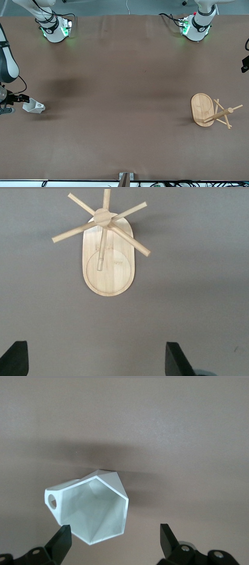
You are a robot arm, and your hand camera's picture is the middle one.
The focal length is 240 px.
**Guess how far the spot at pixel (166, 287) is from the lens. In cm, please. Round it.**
64 cm

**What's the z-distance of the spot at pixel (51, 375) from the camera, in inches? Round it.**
27 in

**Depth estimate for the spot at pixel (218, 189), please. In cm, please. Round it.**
59 cm

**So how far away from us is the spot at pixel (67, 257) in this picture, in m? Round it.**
0.61 m

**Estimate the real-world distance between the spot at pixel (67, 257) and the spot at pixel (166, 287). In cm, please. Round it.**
28 cm

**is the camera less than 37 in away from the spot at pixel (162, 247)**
yep

